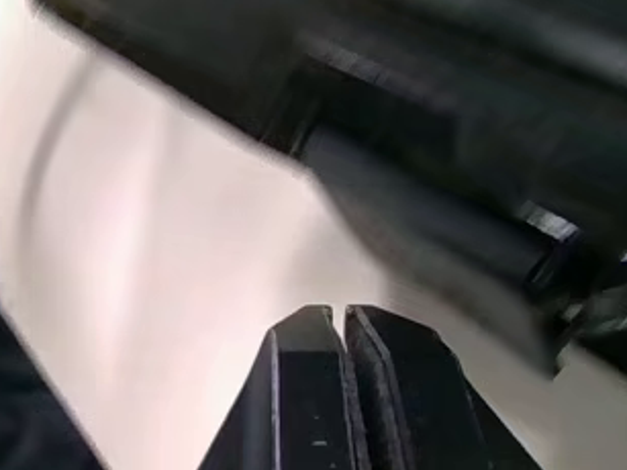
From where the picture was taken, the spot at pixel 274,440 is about 6.6 cm away.
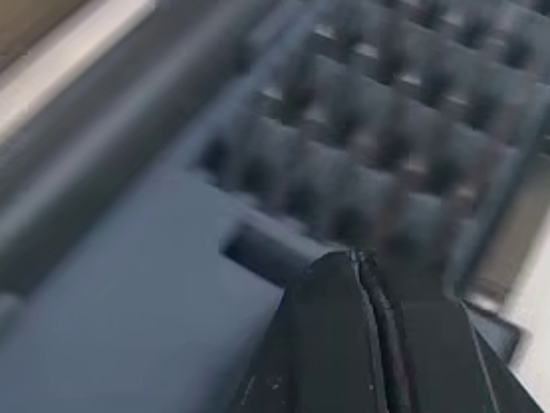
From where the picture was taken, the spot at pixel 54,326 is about 9.6 cm away.
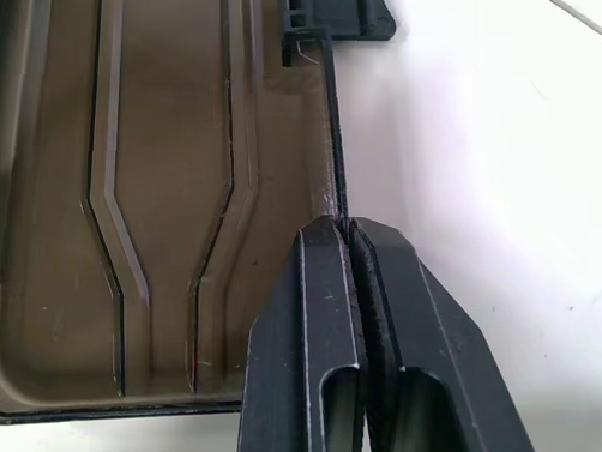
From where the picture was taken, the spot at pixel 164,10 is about 11.6 cm away.
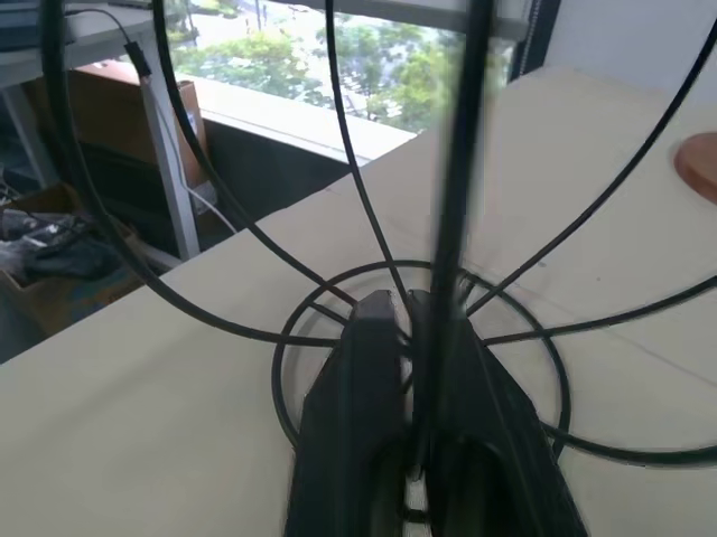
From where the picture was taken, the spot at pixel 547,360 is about 20.4 cm away.
